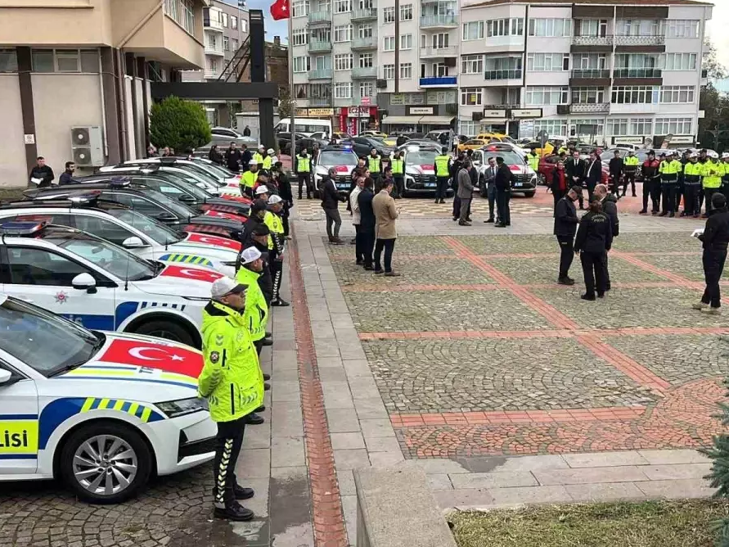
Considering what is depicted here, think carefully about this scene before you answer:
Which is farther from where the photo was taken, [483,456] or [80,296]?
[80,296]

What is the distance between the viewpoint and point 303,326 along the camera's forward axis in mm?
11234

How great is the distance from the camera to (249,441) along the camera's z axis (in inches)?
283

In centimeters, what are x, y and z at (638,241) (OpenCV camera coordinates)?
(653, -77, 1870)

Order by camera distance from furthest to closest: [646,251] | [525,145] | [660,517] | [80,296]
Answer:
1. [525,145]
2. [646,251]
3. [80,296]
4. [660,517]

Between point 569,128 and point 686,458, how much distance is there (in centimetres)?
6717

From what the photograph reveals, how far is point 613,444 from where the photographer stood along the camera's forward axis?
23.3 feet

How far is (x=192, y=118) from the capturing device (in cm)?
3022

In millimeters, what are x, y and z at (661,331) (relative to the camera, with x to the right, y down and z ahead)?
(4119, 800, 10890)

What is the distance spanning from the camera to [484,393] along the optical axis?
8.37 meters

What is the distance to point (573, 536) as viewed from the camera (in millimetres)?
4934

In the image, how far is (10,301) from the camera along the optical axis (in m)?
6.59

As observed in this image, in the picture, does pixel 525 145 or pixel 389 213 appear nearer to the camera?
pixel 389 213

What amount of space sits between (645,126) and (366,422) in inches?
2783

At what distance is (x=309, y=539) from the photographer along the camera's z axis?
18.2 ft

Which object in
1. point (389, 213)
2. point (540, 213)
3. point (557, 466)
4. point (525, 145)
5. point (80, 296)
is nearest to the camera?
point (557, 466)

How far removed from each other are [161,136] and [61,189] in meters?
17.4

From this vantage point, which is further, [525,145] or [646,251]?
[525,145]

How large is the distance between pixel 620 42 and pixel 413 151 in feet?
158

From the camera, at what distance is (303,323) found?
37.4ft

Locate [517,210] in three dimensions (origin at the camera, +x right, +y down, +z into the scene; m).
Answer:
(4.77, -1.95, 24.41)

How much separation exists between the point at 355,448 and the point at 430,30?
75.5 meters

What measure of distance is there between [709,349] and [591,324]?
1680 millimetres
